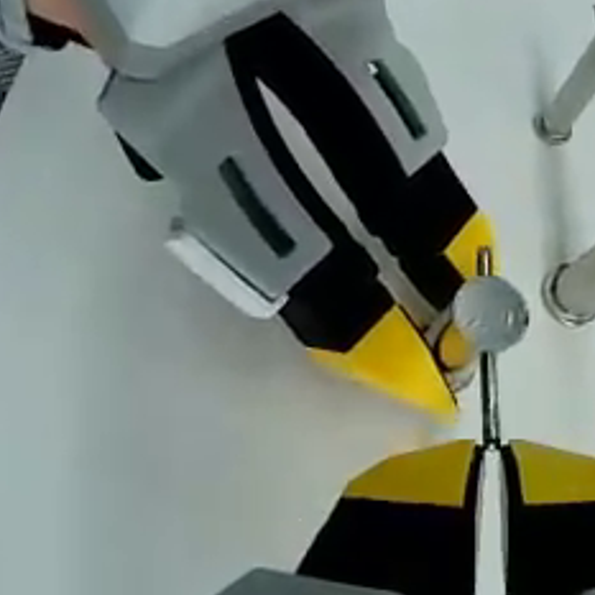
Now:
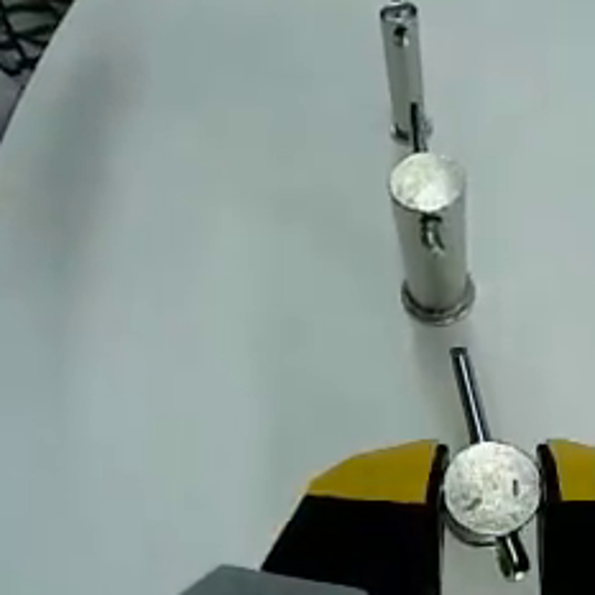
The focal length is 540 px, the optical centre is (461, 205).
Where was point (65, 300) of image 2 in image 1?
[141, 210]
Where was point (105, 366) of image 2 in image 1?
[197, 301]
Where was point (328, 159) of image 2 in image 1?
[462, 129]
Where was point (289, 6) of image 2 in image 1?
out of view
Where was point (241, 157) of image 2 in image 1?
hidden
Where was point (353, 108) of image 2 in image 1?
[486, 81]
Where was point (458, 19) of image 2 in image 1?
[581, 19]
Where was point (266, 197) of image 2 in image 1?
hidden
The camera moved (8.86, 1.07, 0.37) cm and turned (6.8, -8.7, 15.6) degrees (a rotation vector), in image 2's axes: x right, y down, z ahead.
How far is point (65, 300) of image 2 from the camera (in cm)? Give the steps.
Match in image 1: (141, 210)
Lens distortion: too large to triangulate
Depth by eye ≈ 18.7 cm
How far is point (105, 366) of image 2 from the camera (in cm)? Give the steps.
Match in image 1: (197, 301)
Lens distortion: too large to triangulate
Depth by eye ≈ 17.1 cm
